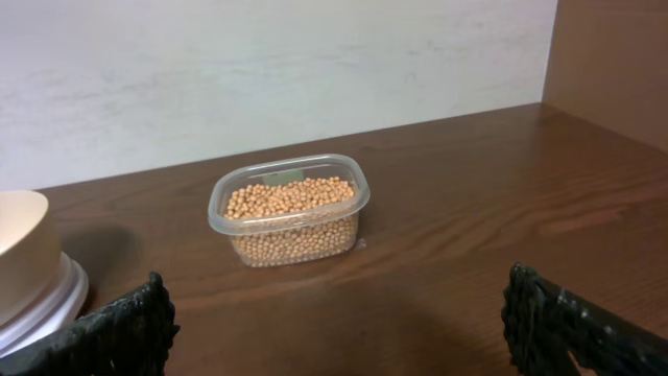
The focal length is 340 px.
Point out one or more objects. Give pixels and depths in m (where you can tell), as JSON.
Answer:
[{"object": "white wall", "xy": [271, 73], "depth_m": 0.554}, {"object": "clear plastic tub", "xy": [287, 208]}]

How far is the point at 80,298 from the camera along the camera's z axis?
32.1 cm

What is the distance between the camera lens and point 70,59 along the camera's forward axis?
1.599 feet

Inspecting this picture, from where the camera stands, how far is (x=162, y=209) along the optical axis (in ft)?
1.564

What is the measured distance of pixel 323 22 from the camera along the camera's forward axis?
53.3 cm

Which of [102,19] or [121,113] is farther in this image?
[121,113]

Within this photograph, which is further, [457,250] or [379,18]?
[379,18]

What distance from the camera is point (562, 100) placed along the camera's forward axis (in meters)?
0.635

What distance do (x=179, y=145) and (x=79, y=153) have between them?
155 mm

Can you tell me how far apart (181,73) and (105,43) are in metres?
0.105

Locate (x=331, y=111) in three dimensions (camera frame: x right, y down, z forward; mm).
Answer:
(1, -134, 605)

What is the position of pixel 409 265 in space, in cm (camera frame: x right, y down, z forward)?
(7.7, 7.8, 33.1)

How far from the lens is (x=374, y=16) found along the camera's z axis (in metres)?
0.545

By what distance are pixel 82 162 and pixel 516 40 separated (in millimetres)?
787

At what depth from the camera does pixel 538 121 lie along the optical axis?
59.0cm

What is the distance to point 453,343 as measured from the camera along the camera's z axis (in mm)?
256

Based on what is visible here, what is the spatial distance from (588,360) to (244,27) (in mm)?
556

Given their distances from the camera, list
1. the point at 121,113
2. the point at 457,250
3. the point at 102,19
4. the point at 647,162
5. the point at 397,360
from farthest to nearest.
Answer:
1. the point at 121,113
2. the point at 102,19
3. the point at 647,162
4. the point at 457,250
5. the point at 397,360
